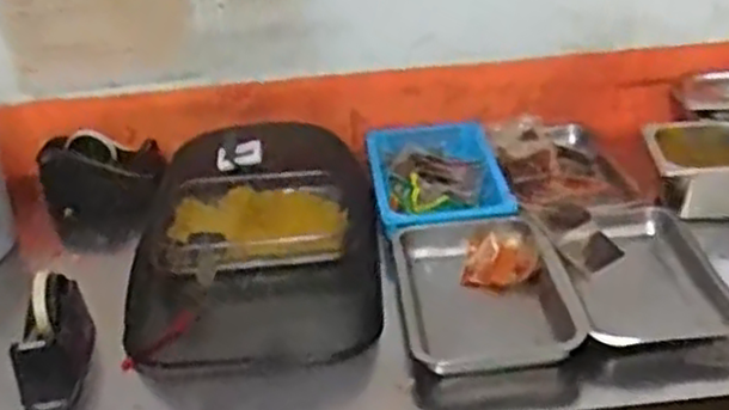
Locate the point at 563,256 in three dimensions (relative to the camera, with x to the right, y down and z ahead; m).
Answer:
(0.274, 0.071, 1.201)

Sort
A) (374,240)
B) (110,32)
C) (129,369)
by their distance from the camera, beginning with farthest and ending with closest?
(110,32)
(374,240)
(129,369)

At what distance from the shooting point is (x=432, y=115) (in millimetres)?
1521

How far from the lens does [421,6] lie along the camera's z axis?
146.2cm

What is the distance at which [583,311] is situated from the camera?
42.58 inches

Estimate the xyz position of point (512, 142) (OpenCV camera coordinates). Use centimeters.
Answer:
(25.1, -10.6, 149.1)

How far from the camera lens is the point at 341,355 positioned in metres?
1.216

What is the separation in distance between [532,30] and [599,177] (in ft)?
0.906

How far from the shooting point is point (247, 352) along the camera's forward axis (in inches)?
46.75

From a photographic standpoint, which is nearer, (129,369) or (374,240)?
(129,369)

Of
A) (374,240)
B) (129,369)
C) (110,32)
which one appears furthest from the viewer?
(110,32)

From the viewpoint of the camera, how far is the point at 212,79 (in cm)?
149.5

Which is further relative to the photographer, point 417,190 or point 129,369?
point 417,190

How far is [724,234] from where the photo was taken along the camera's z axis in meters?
1.261

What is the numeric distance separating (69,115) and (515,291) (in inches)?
31.13

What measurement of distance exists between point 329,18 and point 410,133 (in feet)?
0.793

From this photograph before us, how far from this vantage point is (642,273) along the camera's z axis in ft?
3.829

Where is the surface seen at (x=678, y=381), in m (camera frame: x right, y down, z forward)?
(0.387, 0.218, 1.071)

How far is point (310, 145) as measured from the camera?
4.590 feet

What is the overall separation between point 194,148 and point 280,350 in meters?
0.329

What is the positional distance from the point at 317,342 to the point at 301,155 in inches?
12.16

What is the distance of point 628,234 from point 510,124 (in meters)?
0.346

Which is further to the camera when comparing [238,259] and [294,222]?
[294,222]
